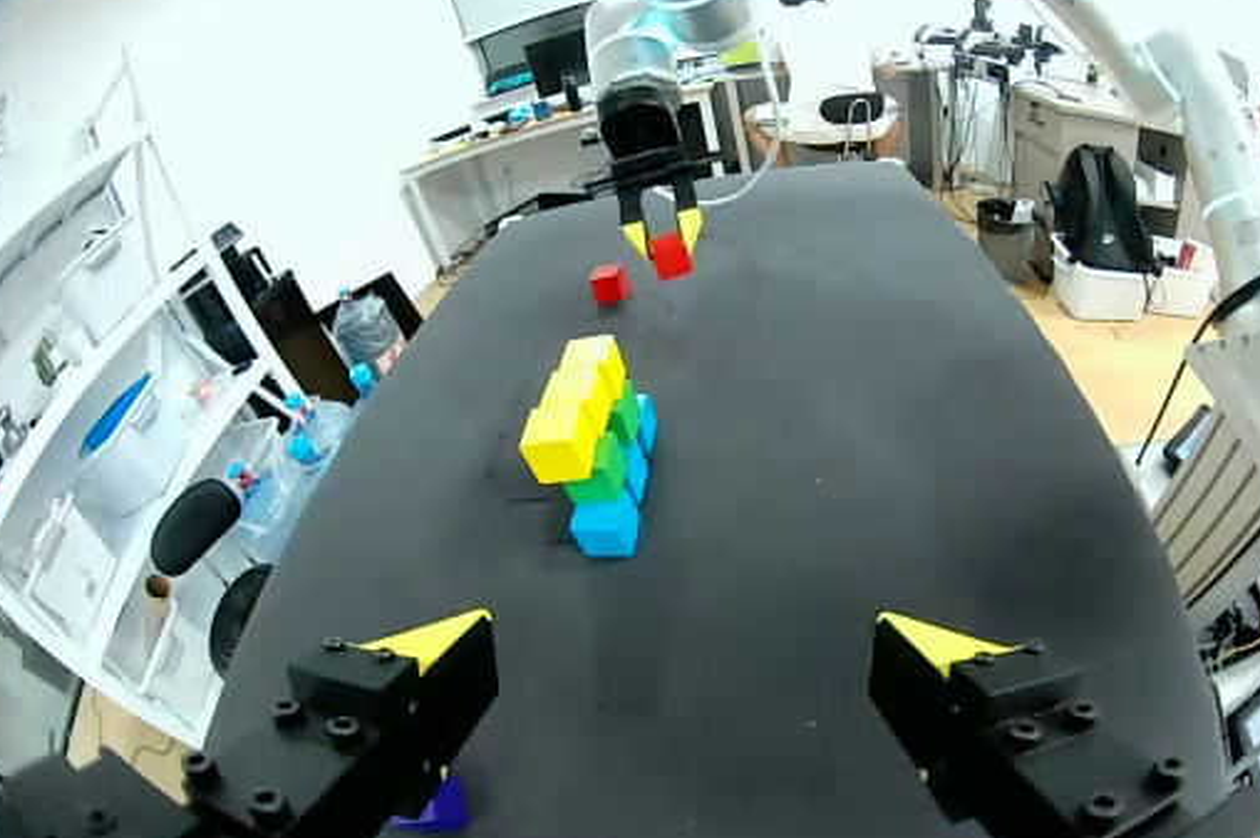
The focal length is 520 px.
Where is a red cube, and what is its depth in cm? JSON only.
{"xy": [611, 281], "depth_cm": 52.4}
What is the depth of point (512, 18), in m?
2.456
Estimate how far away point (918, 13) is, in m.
1.907
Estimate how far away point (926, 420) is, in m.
0.335
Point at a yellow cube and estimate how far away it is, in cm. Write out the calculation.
Location: (554, 442)
Edges: (553, 408), (563, 482)
Apparent span = sqrt((563 - 553)^2 + (482 - 408)^2) = 75 px
Actual span ≈ 4.0 cm
Distance from the camera = focal length * actual span / apparent span = 520 * 4.0 / 75 = 27.7 cm
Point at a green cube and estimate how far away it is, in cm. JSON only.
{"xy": [603, 487], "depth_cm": 29.1}
